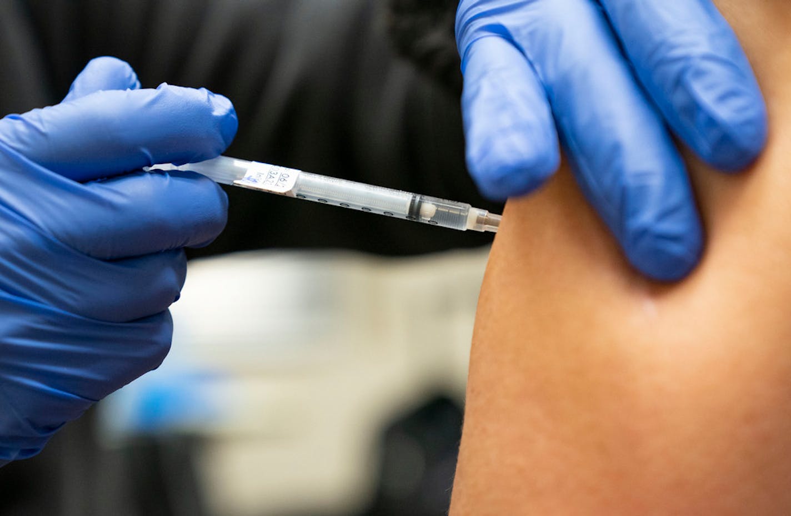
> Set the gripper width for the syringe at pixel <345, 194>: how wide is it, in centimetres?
about 0.6 cm
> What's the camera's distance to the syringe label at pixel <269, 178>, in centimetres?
about 18.2 cm
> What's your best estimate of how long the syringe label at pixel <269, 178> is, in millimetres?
about 14 mm
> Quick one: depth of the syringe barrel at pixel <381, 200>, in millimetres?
about 185 mm
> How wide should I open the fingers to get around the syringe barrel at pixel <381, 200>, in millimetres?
about 6 mm
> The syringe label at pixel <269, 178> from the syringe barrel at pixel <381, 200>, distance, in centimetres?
about 2.6 cm
